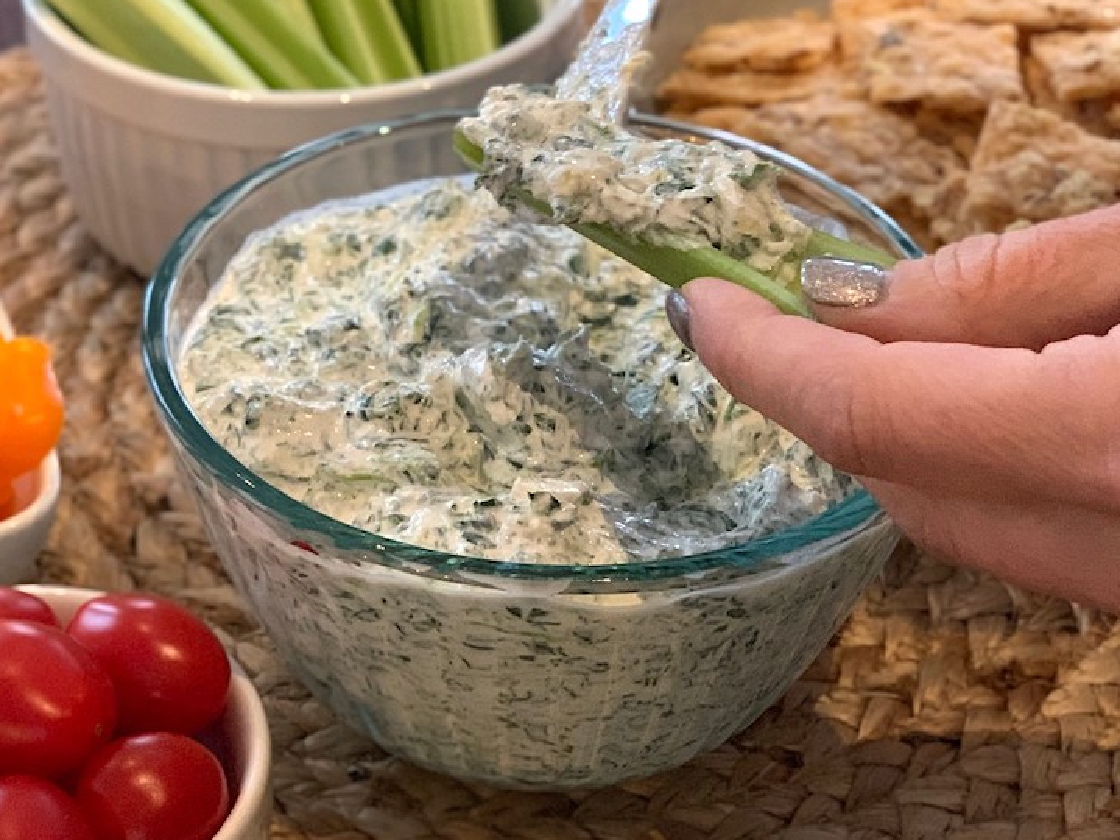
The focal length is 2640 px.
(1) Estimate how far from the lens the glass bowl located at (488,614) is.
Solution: 0.484 m.
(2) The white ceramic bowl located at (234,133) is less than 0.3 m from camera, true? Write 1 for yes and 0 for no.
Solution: 0
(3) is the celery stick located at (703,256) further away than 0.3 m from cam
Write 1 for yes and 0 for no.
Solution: 1
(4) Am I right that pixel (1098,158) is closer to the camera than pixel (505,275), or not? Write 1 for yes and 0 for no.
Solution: 0
